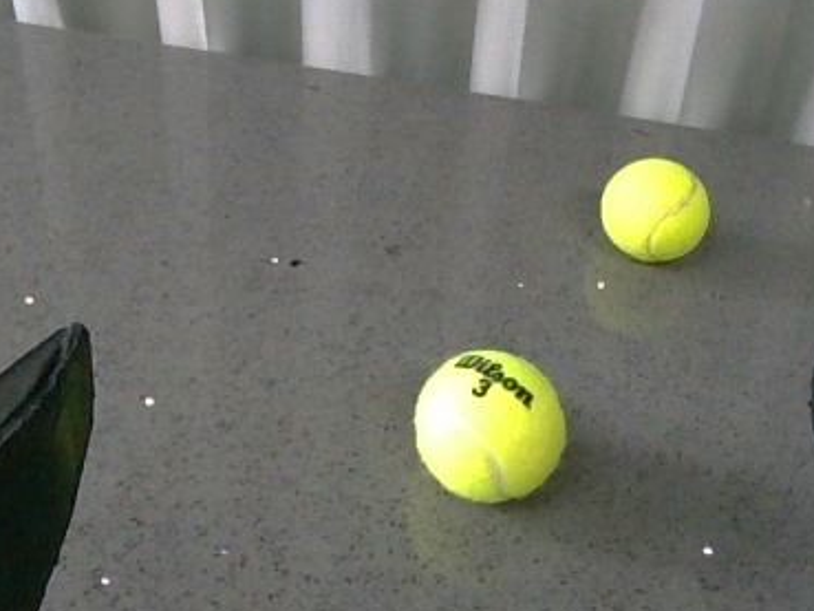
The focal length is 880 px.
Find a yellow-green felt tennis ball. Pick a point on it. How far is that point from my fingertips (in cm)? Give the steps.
Where the fingertips would meet: at (442, 363), depth ≈ 10.2 cm
Yellow-green felt tennis ball: at (488, 424), depth ≈ 37.6 cm
Ahead = object depth − fingertip depth = 37.6 − 10.2 = 27.4 cm
Right of the fingertips ≈ 4.4 cm
Down from the fingertips ≈ 8.4 cm
Straight-line distance = √(ahead² + right² + down²) = √(27.4² + 4.4² + 8.4²) = 29.0 cm
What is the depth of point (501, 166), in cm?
66.3
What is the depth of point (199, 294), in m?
0.517
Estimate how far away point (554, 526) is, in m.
0.391
